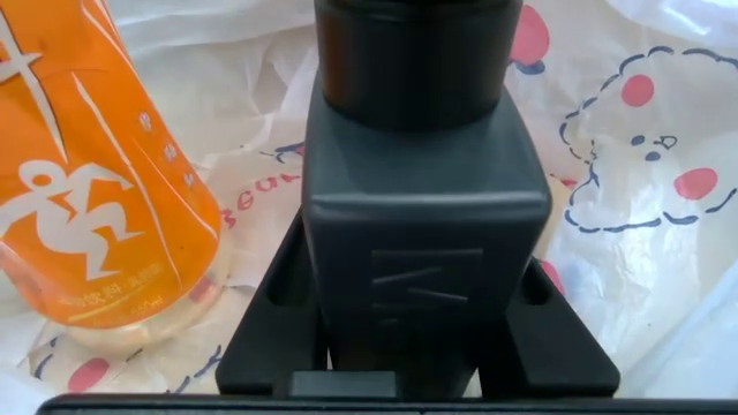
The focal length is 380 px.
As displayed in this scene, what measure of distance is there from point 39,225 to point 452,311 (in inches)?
4.14

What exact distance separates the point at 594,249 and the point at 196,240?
0.13 metres

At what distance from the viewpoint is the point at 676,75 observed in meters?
0.12

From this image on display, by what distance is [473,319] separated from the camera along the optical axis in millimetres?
71

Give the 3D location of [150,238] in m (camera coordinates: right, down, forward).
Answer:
(-0.069, 0.009, 0.122)

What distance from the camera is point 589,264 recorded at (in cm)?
11.2

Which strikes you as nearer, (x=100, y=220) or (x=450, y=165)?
(x=450, y=165)

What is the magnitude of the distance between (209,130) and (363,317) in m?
0.18

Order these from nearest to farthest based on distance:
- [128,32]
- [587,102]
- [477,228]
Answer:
[477,228] < [587,102] < [128,32]

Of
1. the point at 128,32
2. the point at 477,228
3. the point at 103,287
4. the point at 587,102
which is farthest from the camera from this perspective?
the point at 128,32

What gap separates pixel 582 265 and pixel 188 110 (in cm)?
21.2

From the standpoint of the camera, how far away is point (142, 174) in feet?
0.38

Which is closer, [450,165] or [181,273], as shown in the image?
[450,165]

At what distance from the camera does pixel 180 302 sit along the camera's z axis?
5.41 inches

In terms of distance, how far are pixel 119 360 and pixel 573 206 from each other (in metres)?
0.16

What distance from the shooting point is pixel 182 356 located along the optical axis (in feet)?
0.43

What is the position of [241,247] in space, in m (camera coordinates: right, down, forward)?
(-0.052, 0.016, 0.158)

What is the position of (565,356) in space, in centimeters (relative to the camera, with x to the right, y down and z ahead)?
(3.5, 2.6, 6.7)

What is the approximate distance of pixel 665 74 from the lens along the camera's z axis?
11.9 cm

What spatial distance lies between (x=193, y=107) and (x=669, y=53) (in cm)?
22.1

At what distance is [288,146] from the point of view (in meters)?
0.20

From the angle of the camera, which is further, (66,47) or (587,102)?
(587,102)

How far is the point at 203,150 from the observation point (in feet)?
0.64
